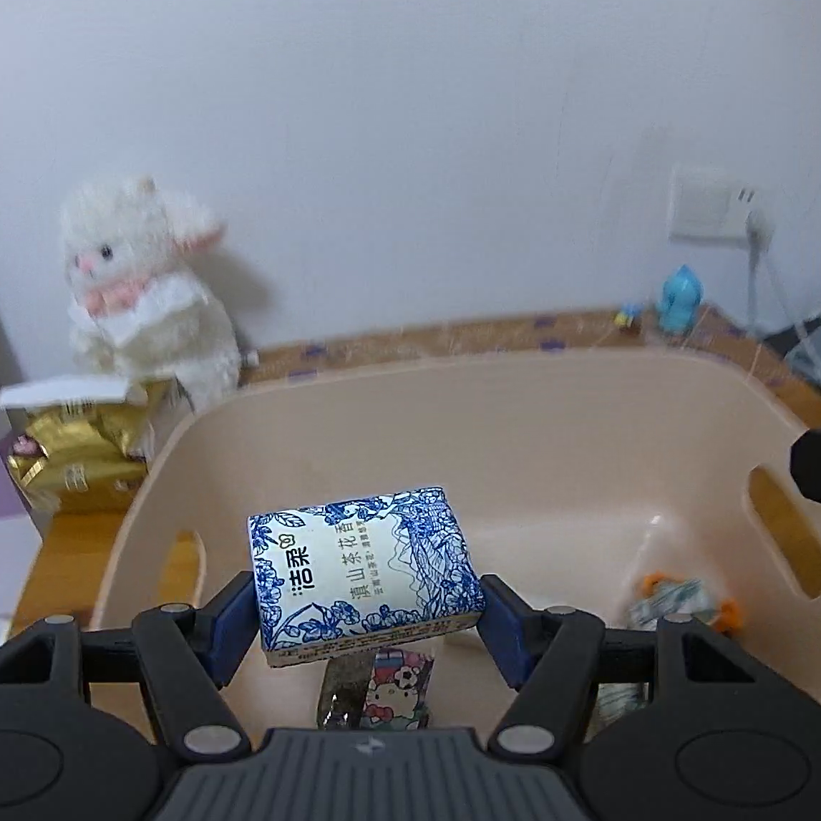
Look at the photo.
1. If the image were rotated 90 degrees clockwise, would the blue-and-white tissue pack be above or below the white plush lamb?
below
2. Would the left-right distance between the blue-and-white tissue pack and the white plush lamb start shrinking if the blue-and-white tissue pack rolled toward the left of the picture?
yes
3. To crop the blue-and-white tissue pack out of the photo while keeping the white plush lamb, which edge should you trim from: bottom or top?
bottom
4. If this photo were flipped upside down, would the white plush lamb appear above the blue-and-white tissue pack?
no
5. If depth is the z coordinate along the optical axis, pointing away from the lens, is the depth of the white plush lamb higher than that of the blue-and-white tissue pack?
yes
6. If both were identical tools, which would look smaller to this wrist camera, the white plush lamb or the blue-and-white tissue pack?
the white plush lamb
